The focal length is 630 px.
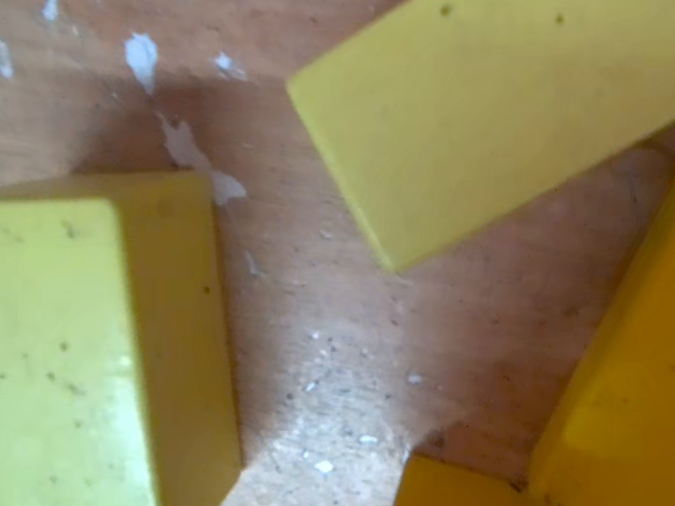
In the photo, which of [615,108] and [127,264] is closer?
[615,108]

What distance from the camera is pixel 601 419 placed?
0.333 ft

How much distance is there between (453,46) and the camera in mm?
82

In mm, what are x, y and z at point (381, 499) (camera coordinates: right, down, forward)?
(10, 48, 132)

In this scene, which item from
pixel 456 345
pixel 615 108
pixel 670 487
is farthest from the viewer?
pixel 456 345

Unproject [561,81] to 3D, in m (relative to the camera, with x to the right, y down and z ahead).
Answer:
(0.030, -0.021, 0.079)

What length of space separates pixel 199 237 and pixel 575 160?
0.227ft

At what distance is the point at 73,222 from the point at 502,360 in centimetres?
7.5

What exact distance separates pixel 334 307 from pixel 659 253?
0.062m

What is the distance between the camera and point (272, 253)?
12.7 centimetres

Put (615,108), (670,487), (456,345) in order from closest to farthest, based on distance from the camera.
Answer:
1. (615,108)
2. (670,487)
3. (456,345)

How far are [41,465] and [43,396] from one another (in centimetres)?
1.1

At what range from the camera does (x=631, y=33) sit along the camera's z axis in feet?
0.247

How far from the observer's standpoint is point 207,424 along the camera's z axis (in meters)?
0.124

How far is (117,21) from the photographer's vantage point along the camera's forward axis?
0.126 m

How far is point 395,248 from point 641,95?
3.9cm

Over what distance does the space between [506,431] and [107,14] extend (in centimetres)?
10.4

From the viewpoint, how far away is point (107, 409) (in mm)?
108

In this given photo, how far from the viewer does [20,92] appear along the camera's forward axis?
0.443 ft

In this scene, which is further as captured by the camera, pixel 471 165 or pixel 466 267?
pixel 466 267

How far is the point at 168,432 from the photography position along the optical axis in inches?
4.40

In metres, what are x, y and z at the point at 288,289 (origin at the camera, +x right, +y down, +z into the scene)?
(-0.008, 0.007, 0.128)
